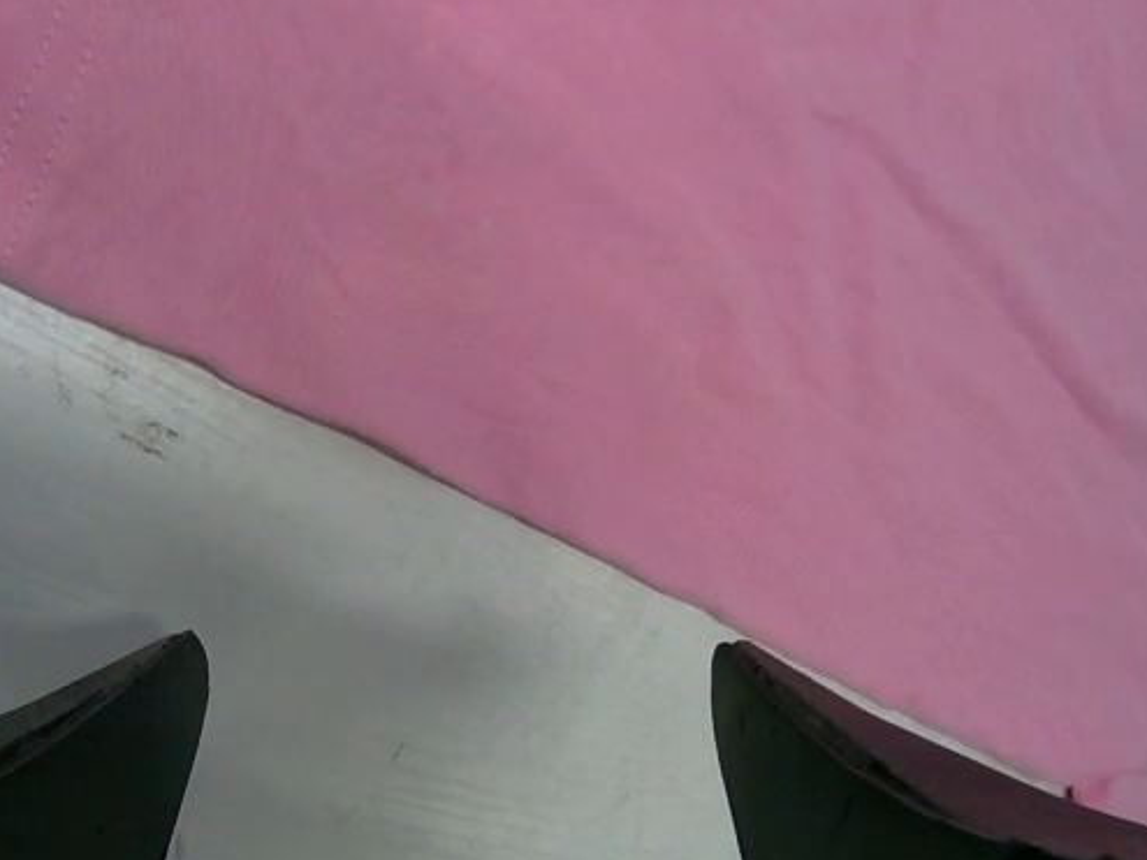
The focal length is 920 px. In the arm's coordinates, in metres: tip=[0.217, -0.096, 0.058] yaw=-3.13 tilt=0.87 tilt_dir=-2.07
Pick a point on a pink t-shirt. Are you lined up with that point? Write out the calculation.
Pink t-shirt: at (812, 295)
Where the gripper would land if it went straight down: (364, 603)
Error right in the picture ≈ 0.118 m
Error up in the picture ≈ 0.068 m
Picture right, in the arm's axes = (cos(yaw), sin(yaw)) = (cos(-3.13), sin(-3.13)) = (-1.000, -0.012)
Picture up, in the arm's axes = (-sin(yaw), cos(yaw)) = (0.012, -1.000)
Move = error right × picture right + error up × picture up = 0.118 × (-1.000, -0.012) + 0.068 × (0.012, -1.000) = (-0.117, -0.069) m
Goal = tip + move = (0.217, -0.096) + (-0.117, -0.069) = (0.100, -0.165) m
Distance to move = √((-0.117)² + (-0.069)²) = 0.136 m
Lined up (within 0.02 m)? 0.136 ≥ 0.02, so no
